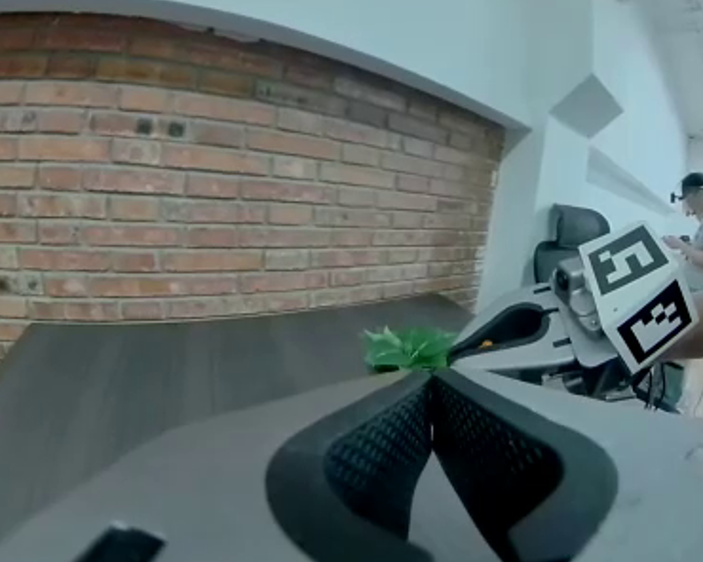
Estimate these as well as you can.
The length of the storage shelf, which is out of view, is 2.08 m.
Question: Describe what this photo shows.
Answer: A wide-angle view looks past a pair of dark gripper fingers towards a dark tabletop with a brick wall behind it. Something green and leafy sits near the fingertips, and to the right is another device carrying black-and-white square markers. A chair and part of a person can be seen in the background on the right.

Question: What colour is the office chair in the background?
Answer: Black or dark grey

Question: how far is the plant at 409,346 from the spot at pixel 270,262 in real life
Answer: 44.2 cm

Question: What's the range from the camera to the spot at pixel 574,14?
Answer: 50.9 cm

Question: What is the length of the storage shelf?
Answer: The storage shelf is 2.08 m long.

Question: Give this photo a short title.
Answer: Gripper at a table by a brick wall

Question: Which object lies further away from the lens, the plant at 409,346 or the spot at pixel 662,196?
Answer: the spot at pixel 662,196

